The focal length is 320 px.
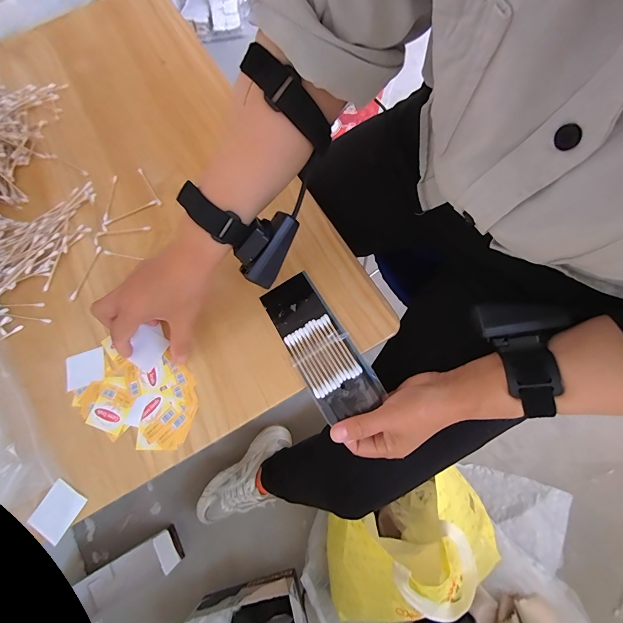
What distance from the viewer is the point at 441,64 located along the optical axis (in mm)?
178

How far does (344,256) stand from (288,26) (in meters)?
0.214

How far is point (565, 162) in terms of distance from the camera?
17.0 cm

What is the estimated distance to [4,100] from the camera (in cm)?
49.4

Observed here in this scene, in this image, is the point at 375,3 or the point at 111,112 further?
the point at 111,112

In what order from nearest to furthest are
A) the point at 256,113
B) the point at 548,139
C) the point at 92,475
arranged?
the point at 548,139 → the point at 256,113 → the point at 92,475

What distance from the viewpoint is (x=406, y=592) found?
0.421 meters

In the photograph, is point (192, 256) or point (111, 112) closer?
point (192, 256)

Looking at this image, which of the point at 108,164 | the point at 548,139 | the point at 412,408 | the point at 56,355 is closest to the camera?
the point at 548,139

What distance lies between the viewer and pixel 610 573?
68.3cm

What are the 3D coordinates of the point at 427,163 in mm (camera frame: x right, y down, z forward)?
(119, -152, 330)

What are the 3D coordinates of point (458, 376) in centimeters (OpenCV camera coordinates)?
(13.2, 5.8, 28.7)

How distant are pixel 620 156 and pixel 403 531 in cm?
64.6

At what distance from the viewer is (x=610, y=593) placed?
668mm

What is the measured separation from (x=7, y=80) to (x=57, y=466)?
0.614 m

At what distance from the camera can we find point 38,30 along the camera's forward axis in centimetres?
55.2

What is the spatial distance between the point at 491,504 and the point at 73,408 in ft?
2.774

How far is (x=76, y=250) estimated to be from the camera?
40.9 centimetres

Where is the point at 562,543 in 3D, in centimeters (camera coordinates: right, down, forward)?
(54.5, 50.4, 69.8)

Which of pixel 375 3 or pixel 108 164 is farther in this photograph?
pixel 108 164

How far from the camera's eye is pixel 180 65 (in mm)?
522

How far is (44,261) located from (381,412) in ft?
1.423

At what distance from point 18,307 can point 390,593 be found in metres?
0.655
